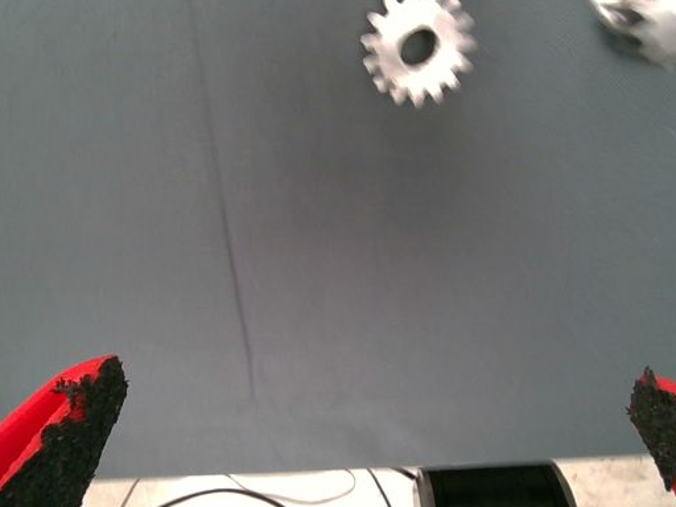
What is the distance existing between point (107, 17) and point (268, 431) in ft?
0.814

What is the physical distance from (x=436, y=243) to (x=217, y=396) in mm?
164

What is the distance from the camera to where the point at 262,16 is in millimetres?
211

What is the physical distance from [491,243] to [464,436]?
143 mm

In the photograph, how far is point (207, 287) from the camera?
10.83 inches

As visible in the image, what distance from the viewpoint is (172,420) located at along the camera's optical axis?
324mm

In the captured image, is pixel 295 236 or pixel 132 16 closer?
pixel 132 16

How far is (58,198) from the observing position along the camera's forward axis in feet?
0.815

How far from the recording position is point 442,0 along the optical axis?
8.24 inches

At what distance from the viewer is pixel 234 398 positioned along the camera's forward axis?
315mm

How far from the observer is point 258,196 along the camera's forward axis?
0.819 feet

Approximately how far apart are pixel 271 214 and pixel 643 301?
0.687 feet

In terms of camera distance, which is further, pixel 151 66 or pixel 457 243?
pixel 457 243

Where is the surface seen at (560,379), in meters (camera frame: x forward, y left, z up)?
(0.313, -0.135, -0.077)

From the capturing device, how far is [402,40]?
0.708ft

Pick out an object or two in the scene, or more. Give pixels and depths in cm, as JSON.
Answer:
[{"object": "smaller gear", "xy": [417, 45], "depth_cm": 21.7}]

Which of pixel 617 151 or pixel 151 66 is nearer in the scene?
pixel 151 66

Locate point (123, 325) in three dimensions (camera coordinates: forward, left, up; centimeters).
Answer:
(28.7, 12.1, -4.0)
